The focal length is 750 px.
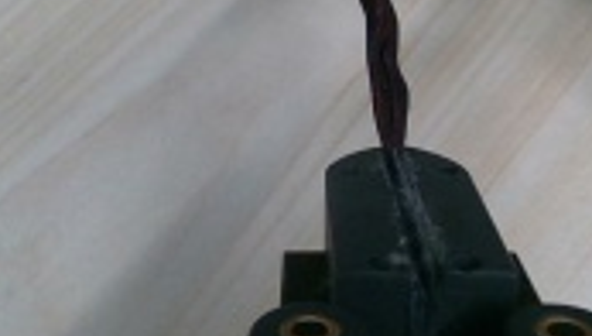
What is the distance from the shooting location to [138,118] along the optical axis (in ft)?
0.52

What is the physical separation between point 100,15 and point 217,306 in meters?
0.07

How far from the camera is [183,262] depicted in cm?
15.0

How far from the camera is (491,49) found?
0.17 meters

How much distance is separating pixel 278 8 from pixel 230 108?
0.03 metres

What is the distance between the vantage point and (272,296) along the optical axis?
0.488ft

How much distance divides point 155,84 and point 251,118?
0.072 feet

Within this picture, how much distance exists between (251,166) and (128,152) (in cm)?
2.6

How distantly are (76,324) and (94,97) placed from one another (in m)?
0.05

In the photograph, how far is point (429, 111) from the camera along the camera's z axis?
0.16 m

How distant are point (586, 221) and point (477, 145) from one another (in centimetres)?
2.8

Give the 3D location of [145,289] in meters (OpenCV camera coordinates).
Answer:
(-0.030, 0.024, 0.149)

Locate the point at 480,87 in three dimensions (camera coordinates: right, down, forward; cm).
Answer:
(4.1, -1.8, 16.3)

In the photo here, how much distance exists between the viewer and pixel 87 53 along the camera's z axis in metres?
0.16

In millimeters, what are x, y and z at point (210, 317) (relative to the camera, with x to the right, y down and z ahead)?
(-17, 29, 147)

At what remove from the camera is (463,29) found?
16.7 cm

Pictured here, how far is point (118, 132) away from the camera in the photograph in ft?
0.52

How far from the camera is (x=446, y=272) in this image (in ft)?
0.26
